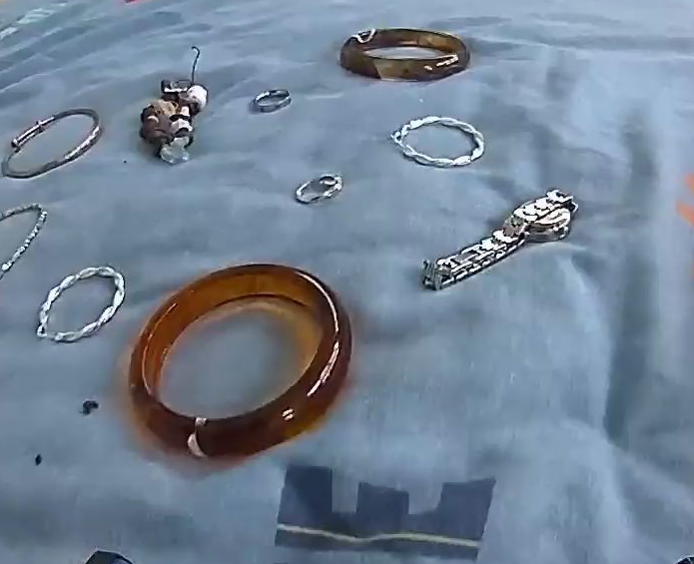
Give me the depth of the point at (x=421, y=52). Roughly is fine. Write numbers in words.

Thirty-six centimetres

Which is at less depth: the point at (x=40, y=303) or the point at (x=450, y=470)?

The point at (x=450, y=470)

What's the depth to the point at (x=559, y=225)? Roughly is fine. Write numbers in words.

Twenty-three centimetres

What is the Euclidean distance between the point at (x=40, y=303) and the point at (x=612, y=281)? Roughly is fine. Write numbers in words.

Twenty-three centimetres

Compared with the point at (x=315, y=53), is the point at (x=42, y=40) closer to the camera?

No

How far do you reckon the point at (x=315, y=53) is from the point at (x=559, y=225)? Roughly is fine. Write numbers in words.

Twenty-two centimetres

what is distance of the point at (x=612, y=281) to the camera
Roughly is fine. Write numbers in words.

Twenty-one centimetres

